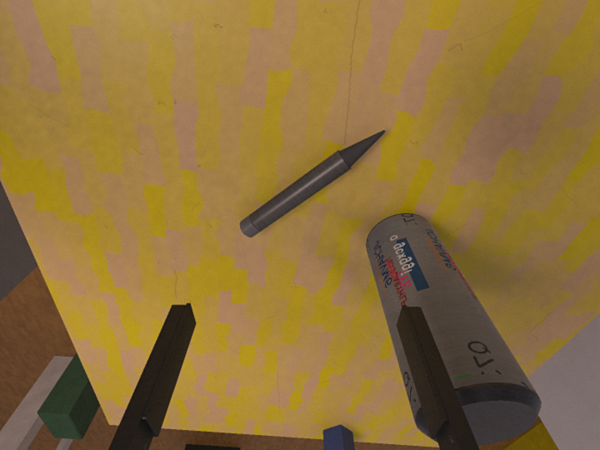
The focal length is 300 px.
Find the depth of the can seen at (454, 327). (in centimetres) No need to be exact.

14 centimetres

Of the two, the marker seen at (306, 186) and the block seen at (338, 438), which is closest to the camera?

The marker

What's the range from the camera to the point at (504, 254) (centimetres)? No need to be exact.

25 centimetres

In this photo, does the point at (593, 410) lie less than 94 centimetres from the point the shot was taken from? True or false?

True

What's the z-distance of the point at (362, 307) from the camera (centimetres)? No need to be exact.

29 centimetres

